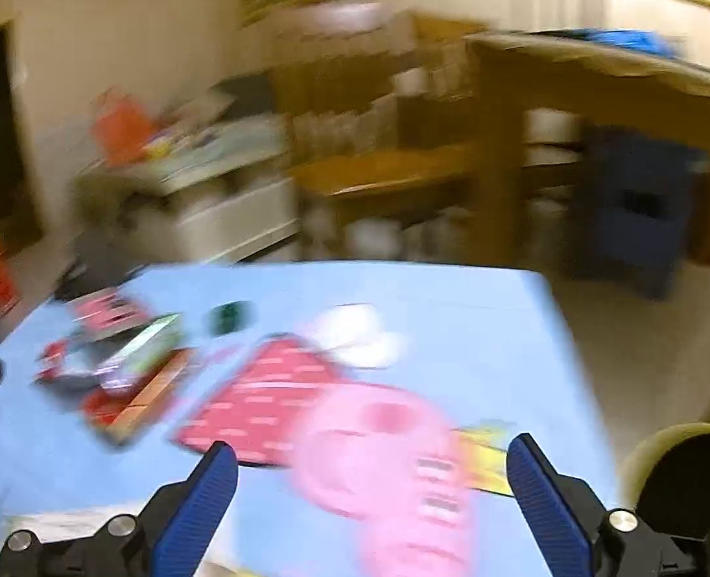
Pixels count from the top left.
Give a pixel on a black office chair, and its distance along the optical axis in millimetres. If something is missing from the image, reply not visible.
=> not visible
